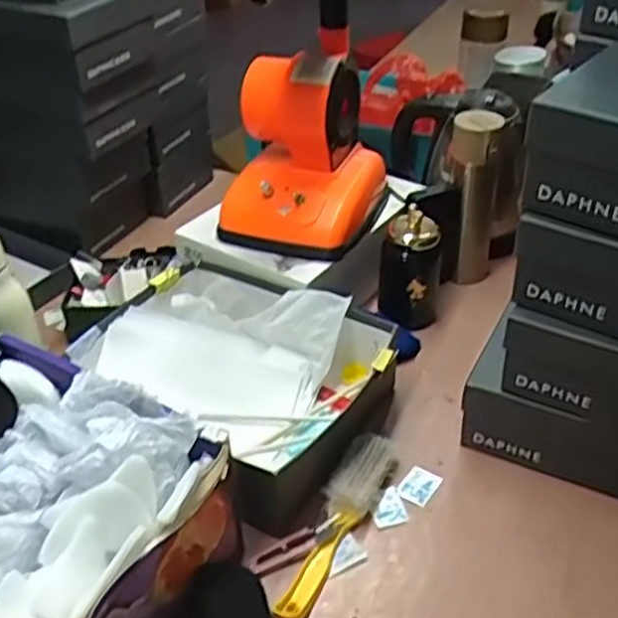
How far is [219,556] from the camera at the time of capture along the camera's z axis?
68.3cm

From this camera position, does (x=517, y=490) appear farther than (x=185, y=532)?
Yes

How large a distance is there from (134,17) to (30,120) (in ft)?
0.639

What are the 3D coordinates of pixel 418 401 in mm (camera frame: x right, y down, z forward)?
(130, 110, 879)

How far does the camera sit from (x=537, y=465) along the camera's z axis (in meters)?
0.781

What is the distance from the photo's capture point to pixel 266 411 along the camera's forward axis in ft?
2.781

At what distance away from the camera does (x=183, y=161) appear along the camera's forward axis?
48.42 inches

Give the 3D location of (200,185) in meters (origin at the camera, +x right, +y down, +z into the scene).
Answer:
(-0.187, -0.213, 1.290)

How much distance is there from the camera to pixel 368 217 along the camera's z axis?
3.201 ft

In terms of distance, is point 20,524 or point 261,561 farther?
point 261,561

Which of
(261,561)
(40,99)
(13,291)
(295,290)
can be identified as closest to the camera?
(261,561)

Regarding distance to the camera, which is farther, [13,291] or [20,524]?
[13,291]

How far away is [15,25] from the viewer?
2.959 ft

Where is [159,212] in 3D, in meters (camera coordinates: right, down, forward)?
(-0.244, -0.158, 1.226)

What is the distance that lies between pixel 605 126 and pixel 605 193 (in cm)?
5.5

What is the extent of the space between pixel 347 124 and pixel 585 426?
478 millimetres

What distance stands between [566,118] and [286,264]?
0.402 meters

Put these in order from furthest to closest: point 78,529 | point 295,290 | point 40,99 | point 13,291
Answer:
1. point 40,99
2. point 295,290
3. point 13,291
4. point 78,529

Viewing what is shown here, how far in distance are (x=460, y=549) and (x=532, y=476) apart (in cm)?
12.7

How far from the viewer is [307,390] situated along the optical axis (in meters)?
0.859

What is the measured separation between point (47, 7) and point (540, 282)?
652 millimetres

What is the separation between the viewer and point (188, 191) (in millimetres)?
1270

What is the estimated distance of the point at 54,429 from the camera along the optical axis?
2.020 ft
